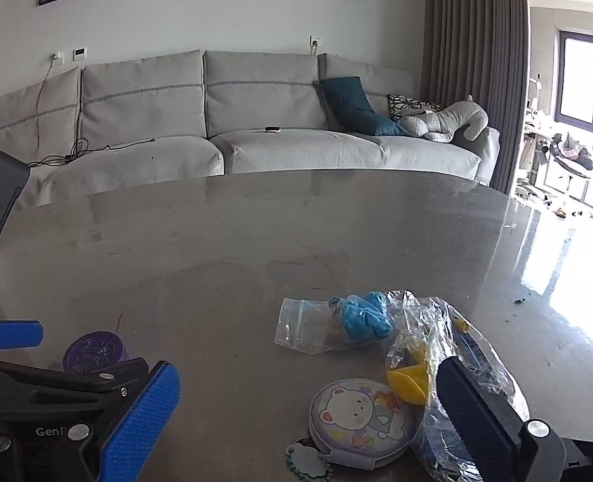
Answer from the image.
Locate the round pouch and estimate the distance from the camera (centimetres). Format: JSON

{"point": [360, 420], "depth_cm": 13}

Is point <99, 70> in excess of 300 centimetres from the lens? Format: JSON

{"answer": false}

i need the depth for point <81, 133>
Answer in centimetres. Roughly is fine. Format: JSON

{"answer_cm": 136}

